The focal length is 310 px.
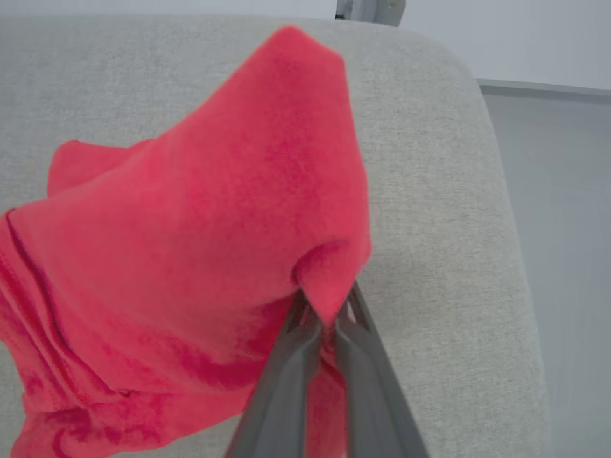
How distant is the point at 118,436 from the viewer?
0.564 feet

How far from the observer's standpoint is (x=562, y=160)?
25.41 inches

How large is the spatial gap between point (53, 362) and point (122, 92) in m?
0.194

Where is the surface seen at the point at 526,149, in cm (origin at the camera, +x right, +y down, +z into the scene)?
(47.5, -17.0, 65.1)

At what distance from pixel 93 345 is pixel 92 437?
0.169ft

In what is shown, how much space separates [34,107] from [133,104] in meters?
0.084

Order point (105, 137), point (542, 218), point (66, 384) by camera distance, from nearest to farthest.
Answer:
point (66, 384), point (105, 137), point (542, 218)

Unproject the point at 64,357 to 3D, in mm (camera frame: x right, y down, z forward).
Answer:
(-127, 68, 168)

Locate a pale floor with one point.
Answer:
(606,267)

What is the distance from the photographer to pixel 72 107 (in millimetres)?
249

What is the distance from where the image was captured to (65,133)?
0.244 metres

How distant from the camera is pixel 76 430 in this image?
0.170 meters

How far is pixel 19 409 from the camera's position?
19.4 cm

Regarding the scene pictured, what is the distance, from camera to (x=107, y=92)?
24.9 centimetres

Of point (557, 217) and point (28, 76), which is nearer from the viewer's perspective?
point (28, 76)

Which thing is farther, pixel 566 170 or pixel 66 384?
pixel 566 170

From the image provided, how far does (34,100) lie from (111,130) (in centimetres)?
7.8

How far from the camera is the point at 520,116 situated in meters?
0.672
